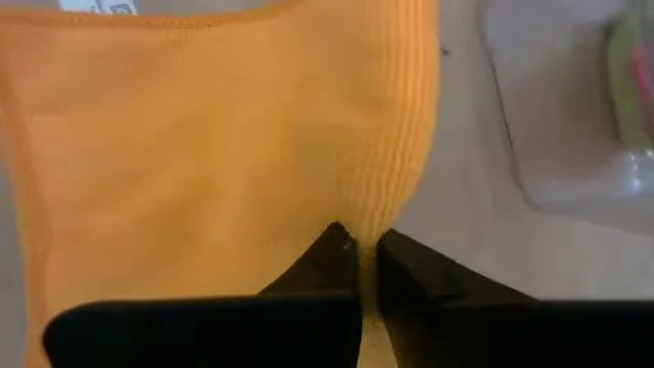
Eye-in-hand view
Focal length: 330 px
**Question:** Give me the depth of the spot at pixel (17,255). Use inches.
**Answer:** 4.9

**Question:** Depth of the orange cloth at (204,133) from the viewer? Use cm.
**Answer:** 14.8

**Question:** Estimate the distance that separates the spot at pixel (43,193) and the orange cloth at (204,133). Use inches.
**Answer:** 2.6

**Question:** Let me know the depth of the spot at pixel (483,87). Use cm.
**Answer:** 18.4

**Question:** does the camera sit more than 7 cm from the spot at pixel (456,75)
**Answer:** Yes

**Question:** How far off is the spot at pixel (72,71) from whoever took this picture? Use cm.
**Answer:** 13.3

